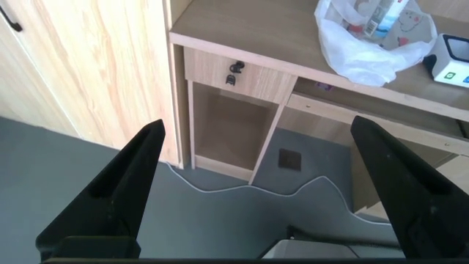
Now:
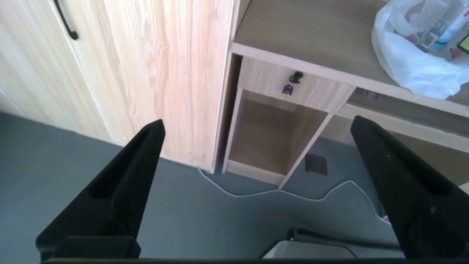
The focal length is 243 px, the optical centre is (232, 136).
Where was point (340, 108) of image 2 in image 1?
[287, 99]
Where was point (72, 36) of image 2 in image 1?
[16, 28]
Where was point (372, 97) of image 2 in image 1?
[324, 88]
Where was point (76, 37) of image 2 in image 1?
[20, 29]
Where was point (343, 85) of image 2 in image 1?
[285, 74]
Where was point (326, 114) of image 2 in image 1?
[277, 105]
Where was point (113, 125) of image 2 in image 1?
[76, 120]
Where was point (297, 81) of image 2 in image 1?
[238, 71]
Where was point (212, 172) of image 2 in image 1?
[181, 168]
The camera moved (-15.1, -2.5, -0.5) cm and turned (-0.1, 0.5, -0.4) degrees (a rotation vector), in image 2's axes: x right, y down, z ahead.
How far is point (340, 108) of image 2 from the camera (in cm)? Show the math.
In image 1: (287, 99)
Lens distortion: small
Without the rotation = (287, 99) rotated by (0.1, -0.5, 0.4) degrees = (285, 99)
Parallax in x = 285 − 340 = -55 px
Pixels from centre = 285 − 232 = 53 px
Depth = (focal length × move right − pixels from centre × move ahead) / parallax = (243 × (-15.1) − 53 × (-0.5)) / (-55) = (-3669.3 − (-26.5)) / (-55) = -3642.8 / (-55) = 66.2 cm
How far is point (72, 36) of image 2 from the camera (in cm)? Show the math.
In image 1: (16, 28)
Lens distortion: small
Without the rotation = (16, 28) rotated by (0.1, -0.5, 0.4) degrees = (13, 25)
Parallax in x = 13 − 72 = -59 px
Pixels from centre = 13 − 232 = -219 px
Depth = (focal length × move right − pixels from centre × move ahead) / parallax = (243 × (-15.1) − (-219) × (-0.5)) / (-59) = (-3669.3 − 109.5) / (-59) = -3778.8 / (-59) = 64.0 cm
